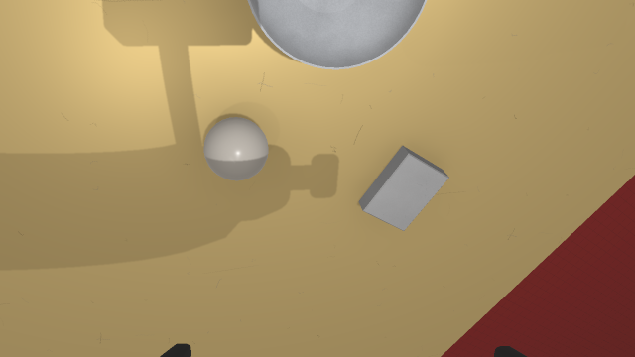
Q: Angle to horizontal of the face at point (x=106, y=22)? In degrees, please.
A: 0°
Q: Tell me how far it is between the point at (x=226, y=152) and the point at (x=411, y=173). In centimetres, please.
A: 13.4 cm
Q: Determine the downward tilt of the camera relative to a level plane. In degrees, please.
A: 59°
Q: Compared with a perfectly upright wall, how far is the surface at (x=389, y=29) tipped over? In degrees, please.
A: 28°
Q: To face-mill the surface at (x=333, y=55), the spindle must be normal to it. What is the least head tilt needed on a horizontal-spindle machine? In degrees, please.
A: 29°
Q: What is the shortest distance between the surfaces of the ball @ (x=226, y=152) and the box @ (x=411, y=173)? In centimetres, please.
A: 8.7 cm
